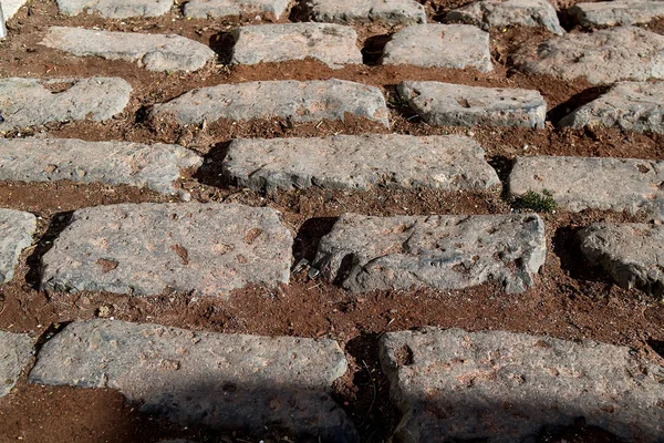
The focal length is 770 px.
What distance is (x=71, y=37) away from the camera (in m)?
4.01

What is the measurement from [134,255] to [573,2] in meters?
3.18

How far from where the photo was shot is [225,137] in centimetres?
333

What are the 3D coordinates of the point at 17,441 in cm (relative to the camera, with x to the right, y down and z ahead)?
(-86, 60, 211)

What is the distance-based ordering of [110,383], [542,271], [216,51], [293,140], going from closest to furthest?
[110,383]
[542,271]
[293,140]
[216,51]

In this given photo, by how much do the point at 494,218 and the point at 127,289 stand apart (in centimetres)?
130

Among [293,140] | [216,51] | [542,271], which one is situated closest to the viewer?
[542,271]

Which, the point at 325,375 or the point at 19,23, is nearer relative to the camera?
the point at 325,375

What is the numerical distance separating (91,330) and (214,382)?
466 mm

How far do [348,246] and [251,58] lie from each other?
5.07 ft

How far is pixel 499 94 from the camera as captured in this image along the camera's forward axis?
11.6 feet

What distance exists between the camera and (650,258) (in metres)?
2.62

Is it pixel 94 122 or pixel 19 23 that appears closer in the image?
pixel 94 122

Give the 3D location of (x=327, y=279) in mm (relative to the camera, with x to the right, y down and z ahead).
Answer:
(-17, 199, 2633)

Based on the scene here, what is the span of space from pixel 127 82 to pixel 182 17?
2.64ft

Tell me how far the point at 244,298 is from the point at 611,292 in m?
1.24

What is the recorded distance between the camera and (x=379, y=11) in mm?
4246

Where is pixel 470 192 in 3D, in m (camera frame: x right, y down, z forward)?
(0.54, -0.11, 3.00)

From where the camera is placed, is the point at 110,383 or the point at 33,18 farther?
the point at 33,18

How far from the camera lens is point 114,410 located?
217 centimetres

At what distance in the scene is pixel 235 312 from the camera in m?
2.51

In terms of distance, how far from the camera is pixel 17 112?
3.41 m

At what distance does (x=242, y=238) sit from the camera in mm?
2736
